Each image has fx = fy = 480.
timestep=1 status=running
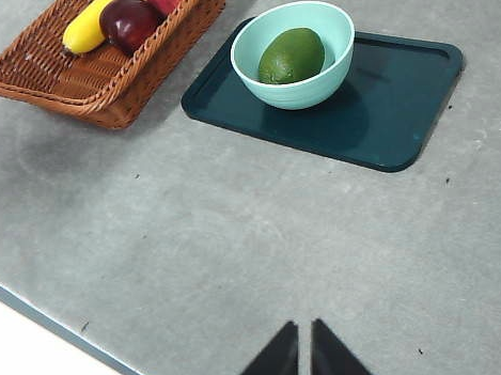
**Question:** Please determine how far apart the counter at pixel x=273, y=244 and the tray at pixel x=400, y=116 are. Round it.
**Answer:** 7 inches

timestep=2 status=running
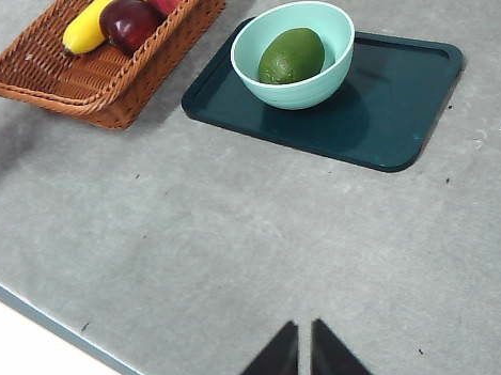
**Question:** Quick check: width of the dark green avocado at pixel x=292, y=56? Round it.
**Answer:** 2 inches

